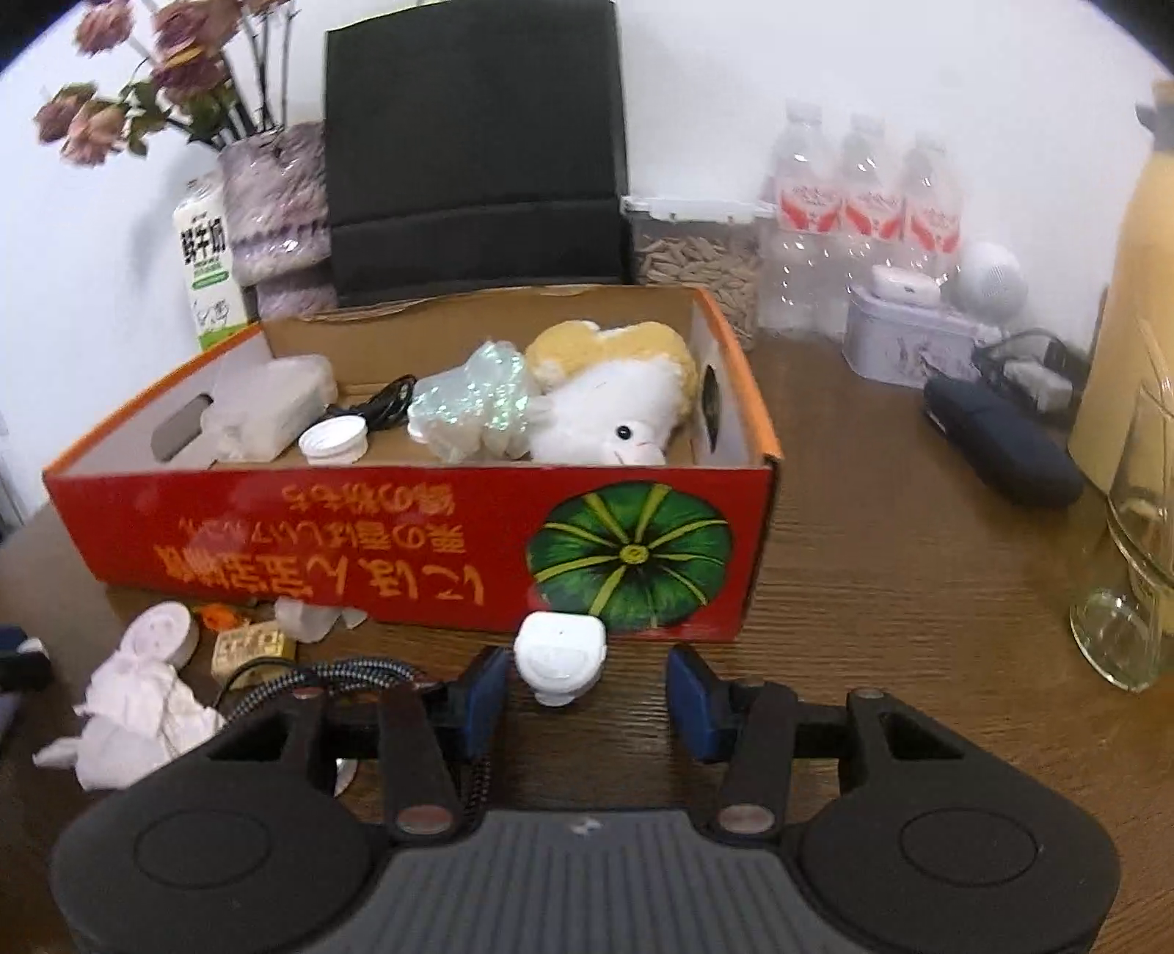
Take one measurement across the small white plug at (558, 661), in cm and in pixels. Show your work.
True size ≈ 2.9 cm
Endpoints: (554, 707), (563, 613)
Size in pixels = √((563 - 554)² + (707 - 613)²) = 94 px
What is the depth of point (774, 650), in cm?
17.6
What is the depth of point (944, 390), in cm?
30.7
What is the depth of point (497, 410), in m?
0.241
